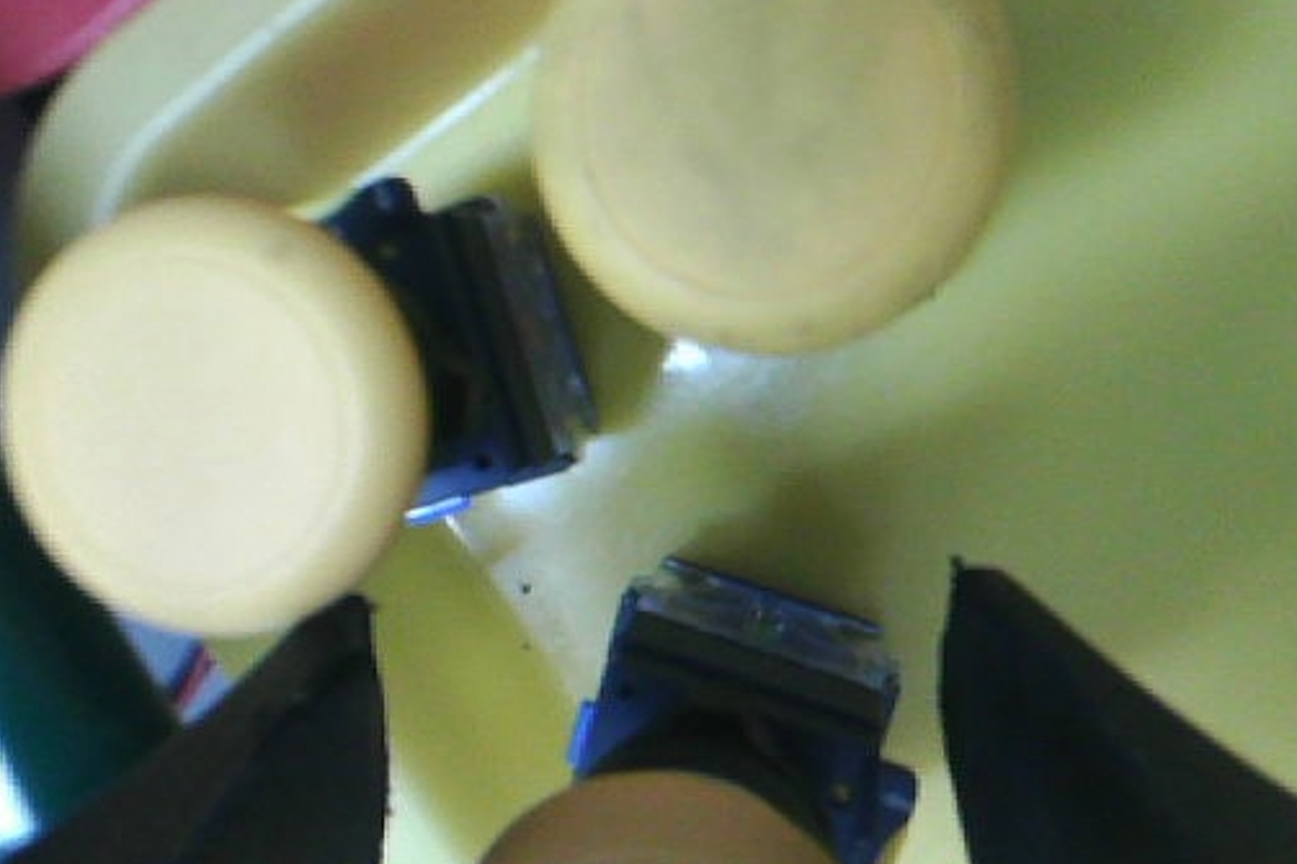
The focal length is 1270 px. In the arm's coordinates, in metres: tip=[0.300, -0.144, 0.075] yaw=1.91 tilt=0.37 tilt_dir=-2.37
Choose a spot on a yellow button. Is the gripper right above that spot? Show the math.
Yellow button: at (212, 401)
Going straight down, the gripper lands at: (753, 546)
Gap right in the picture ~ -0.037 m
Gap up in the picture ~ 0.027 m
Picture right, in the arm's axes = (cos(yaw), sin(yaw)) = (cos(1.91), sin(1.91)) = (-0.333, 0.943)
Picture up, in the arm's axes = (-sin(yaw), cos(yaw)) = (-0.943, -0.333)
Move = gap right * picture right + gap up * picture up = -0.037 * (-0.333, 0.943) + 0.027 * (-0.943, -0.333) = (-0.013, -0.044) m
New position = tip + move = (0.300, -0.144) + (-0.013, -0.044) = (0.287, -0.188) m
Distance to move = sqrt((-0.013)**2 + (-0.044)**2) = 0.046 m
Lined up (within 0.02 m)? 0.046 >= 0.02, so no
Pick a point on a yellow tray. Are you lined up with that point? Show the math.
Yellow tray: at (1187, 401)
Going straight down, the gripper lands at: (753, 546)
Gap right in the picture ~ 0.058 m
Gap up in the picture ~ 0.020 m
Picture right, in the arm's axes = (cos(yaw), sin(yaw)) = (cos(1.91), sin(1.91)) = (-0.333, 0.943)
Picture up, in the arm's axes = (-sin(yaw), cos(yaw)) = (-0.943, -0.333)
Move = gap right * picture right + gap up * picture up = 0.058 * (-0.333, 0.943) + 0.020 * (-0.943, -0.333) = (-0.038, 0.048) m
New position = tip + move = (0.300, -0.144) + (-0.038, 0.048) = (0.262, -0.096) m
Distance to move = sqrt((-0.038)**2 + 0.048**2) = 0.061 m
Lined up (within 0.02 m)? 0.061 >= 0.02, so no
